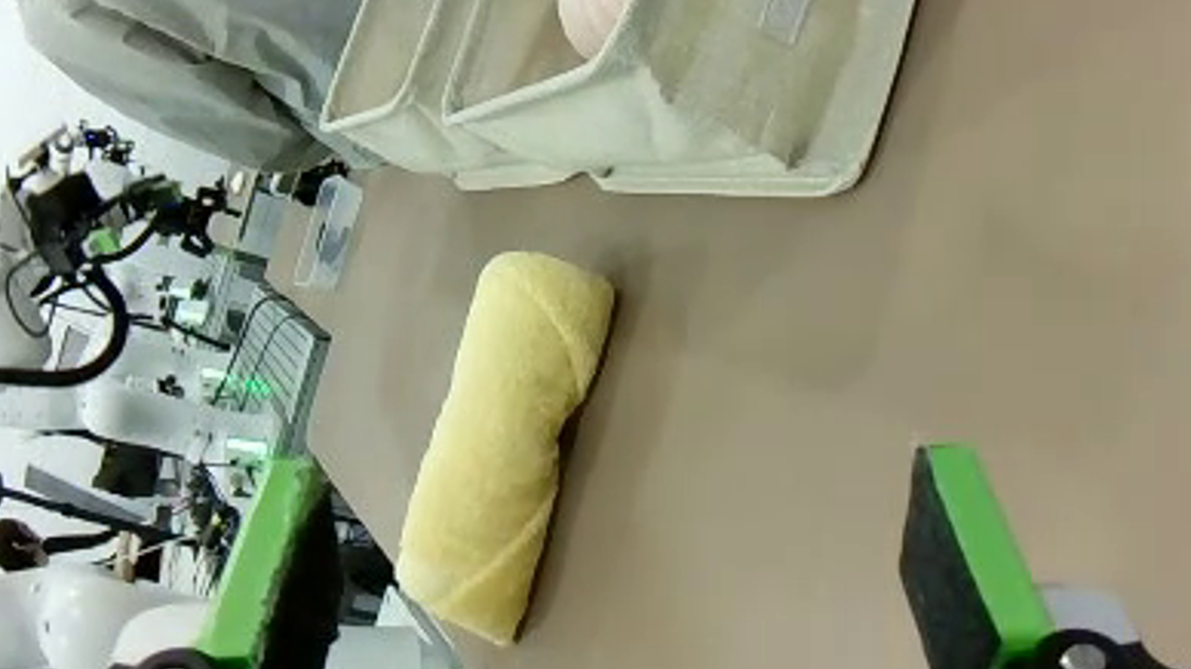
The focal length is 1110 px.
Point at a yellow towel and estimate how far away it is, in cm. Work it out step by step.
Pixel: (538, 314)
Endpoints: (448, 621), (555, 259)
Span in the image = √((555 − 448)² + (621 − 259)²) = 377 px
Actual span ≈ 21.2 cm
Distance = focal length × actual span ÷ span in the image = 1110 × 21.2 ÷ 377 = 62.4 cm
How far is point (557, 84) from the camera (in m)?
0.479
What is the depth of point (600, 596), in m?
0.555
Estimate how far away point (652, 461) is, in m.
0.553
